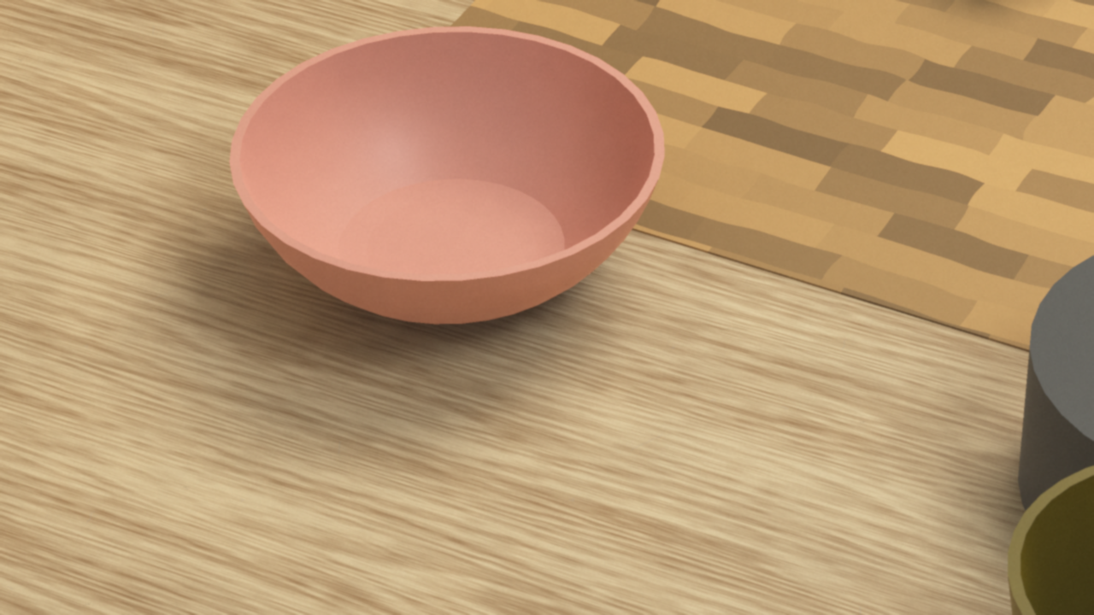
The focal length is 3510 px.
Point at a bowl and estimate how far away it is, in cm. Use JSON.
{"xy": [448, 170], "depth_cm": 109.3}
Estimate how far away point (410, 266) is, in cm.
105.9
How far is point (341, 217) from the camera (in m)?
1.07
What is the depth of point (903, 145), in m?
1.11
